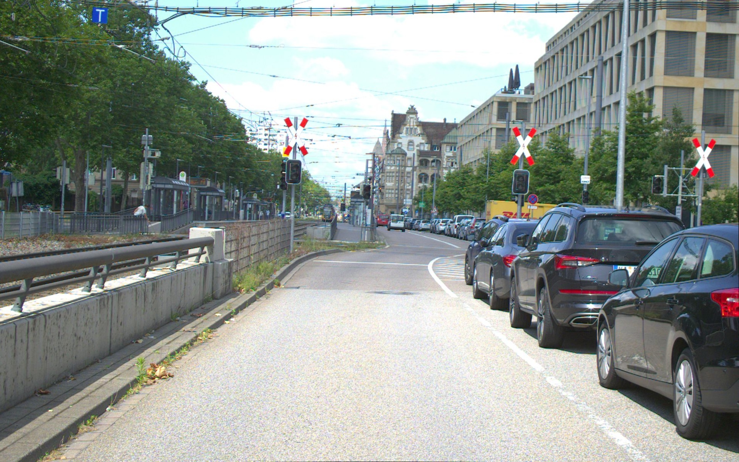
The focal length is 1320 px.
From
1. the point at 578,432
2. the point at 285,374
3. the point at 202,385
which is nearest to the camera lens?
the point at 578,432

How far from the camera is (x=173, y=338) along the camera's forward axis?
1406 cm

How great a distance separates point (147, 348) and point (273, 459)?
530 cm

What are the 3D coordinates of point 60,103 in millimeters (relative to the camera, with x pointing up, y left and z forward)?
(6457, 16236, 69879)

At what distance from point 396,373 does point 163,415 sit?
3.32 meters

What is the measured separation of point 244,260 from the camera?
22.3m

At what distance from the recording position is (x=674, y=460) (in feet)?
27.1

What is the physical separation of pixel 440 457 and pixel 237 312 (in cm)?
1030

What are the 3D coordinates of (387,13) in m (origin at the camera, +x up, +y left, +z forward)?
(5.24, -0.49, 32.69)

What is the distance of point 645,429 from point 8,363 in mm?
4419

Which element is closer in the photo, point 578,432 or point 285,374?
point 578,432

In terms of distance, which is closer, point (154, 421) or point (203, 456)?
point (203, 456)

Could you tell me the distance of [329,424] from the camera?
30.2ft

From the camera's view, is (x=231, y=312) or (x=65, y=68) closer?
(x=231, y=312)

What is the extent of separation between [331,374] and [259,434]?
333 cm

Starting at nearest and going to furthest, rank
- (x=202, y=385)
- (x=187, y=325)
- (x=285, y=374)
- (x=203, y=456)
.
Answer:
1. (x=203, y=456)
2. (x=202, y=385)
3. (x=285, y=374)
4. (x=187, y=325)

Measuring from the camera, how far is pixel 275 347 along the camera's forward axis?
1426 centimetres

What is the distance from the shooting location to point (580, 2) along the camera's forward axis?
32544 millimetres

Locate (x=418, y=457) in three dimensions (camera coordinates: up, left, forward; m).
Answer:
(-1.41, -0.32, 8.11)

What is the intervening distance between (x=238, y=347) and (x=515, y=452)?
242 inches

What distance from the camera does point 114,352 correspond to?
1197 centimetres

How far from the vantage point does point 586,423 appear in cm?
956

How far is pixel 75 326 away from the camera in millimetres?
10413
